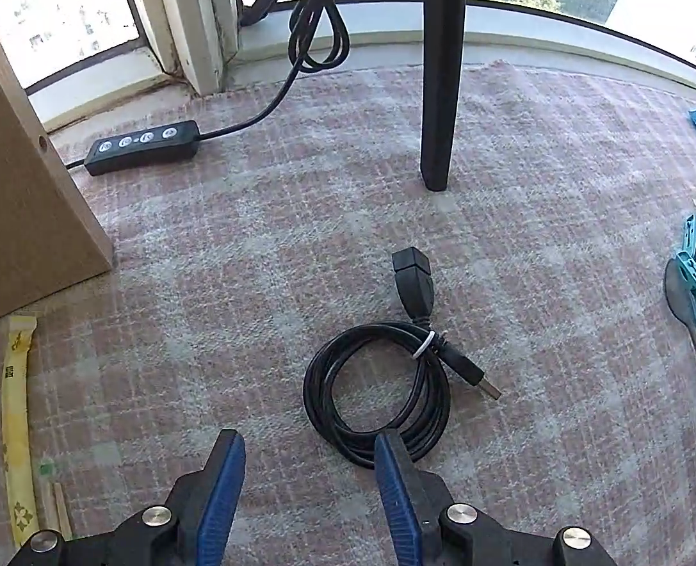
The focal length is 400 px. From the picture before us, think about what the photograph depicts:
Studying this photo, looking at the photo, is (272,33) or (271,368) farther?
(272,33)

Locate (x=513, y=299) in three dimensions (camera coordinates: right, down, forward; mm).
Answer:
(81, 6, 181)

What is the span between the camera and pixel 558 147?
0.768ft

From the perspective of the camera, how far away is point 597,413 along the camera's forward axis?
6.38 inches

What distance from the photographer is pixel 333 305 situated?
17.1cm

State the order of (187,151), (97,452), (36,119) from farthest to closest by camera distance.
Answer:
(187,151)
(97,452)
(36,119)

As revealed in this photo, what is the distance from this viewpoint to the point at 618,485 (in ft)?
0.483

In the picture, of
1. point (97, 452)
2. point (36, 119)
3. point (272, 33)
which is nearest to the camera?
point (36, 119)

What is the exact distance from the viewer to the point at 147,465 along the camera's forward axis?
135 mm

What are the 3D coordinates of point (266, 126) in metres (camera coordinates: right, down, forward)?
(-0.045, -0.092, 0.213)

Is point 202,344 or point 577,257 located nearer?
point 202,344

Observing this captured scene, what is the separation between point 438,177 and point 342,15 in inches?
6.15

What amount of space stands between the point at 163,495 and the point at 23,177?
141 millimetres

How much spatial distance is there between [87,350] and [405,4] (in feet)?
1.041

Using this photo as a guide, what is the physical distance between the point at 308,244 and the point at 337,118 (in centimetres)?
8.9

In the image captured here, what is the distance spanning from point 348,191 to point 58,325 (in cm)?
16.1

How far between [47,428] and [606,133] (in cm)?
41.6

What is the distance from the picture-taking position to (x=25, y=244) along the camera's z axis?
0.131 metres

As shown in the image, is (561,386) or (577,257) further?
(577,257)

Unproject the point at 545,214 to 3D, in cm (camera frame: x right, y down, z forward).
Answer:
(11.4, -4.2, 20.6)

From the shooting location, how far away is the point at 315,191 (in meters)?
0.195

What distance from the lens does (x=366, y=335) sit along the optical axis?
0.156 metres

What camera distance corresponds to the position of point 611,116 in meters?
0.266
